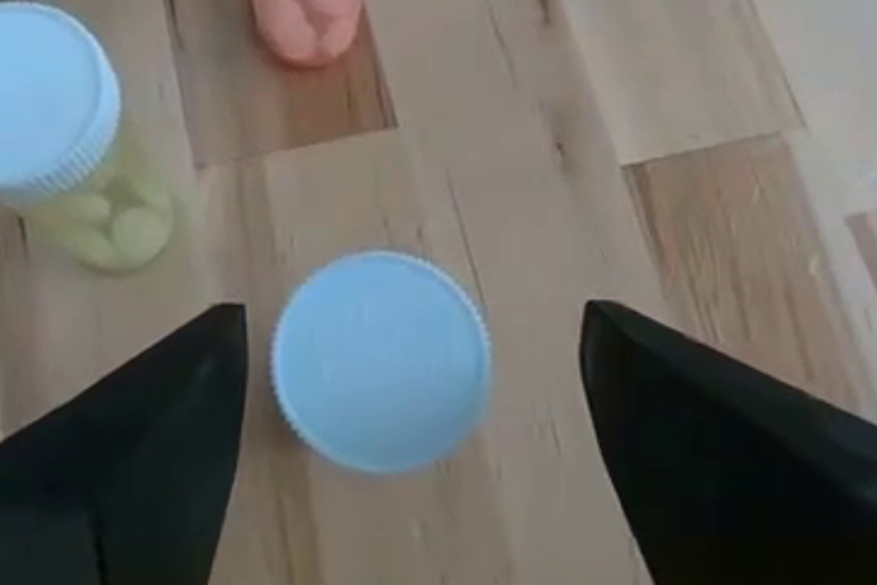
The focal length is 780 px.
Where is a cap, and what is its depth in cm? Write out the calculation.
Location: (380, 363)
Edges: (380, 250), (380, 472)
Span in pixels = 472 - 250 = 222 px
Real span ≈ 2.6 cm
Depth = focal length · real span / span in pixels = 780 · 2.6 / 222 = 9.1 cm
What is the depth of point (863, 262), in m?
0.159
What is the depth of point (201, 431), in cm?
8.2
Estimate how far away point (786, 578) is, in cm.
6.4
